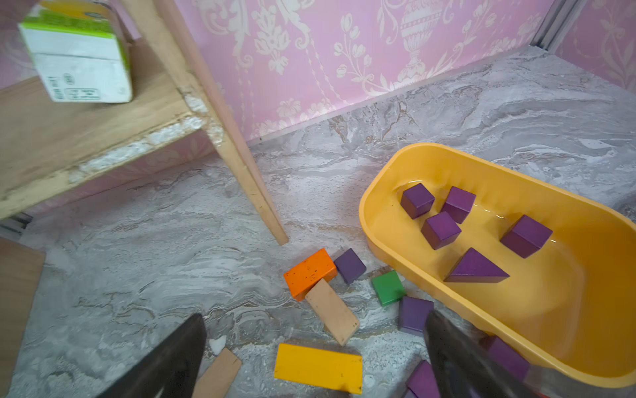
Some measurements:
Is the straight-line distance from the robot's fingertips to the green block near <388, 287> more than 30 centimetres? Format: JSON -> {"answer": false}
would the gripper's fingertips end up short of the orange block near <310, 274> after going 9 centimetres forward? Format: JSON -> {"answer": true}
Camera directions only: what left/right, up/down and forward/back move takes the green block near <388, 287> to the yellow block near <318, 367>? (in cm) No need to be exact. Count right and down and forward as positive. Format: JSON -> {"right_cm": -8, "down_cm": 6, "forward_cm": -3}
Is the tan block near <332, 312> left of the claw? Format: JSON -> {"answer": false}
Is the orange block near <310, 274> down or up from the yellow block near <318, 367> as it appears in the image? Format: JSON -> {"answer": "up"}
